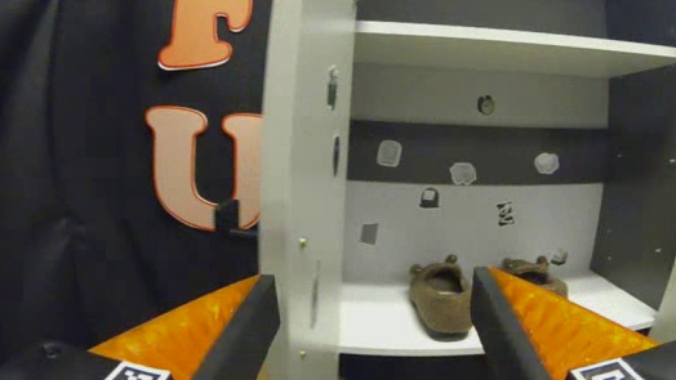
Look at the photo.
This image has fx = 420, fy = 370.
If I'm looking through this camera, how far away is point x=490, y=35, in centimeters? Maybe 45.3 centimeters.
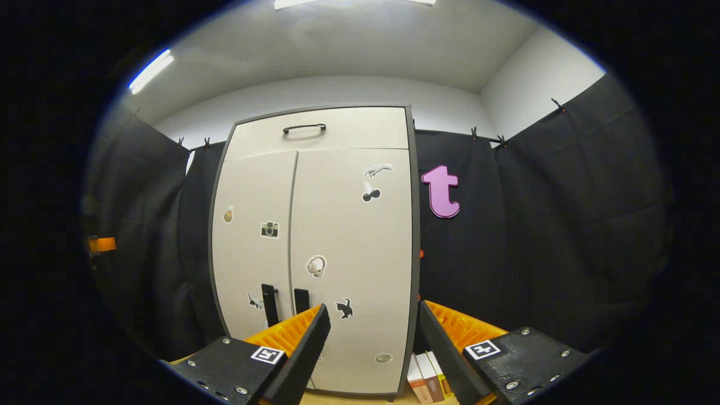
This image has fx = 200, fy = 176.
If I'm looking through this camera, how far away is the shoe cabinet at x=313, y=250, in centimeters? Maybe 37.8 centimeters.
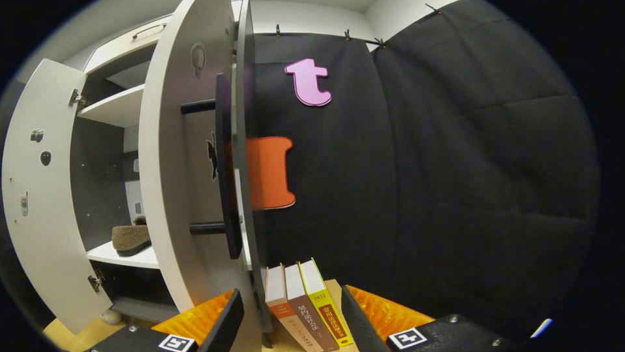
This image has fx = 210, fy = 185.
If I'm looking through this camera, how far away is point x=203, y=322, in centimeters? Maybe 7.8 centimeters.
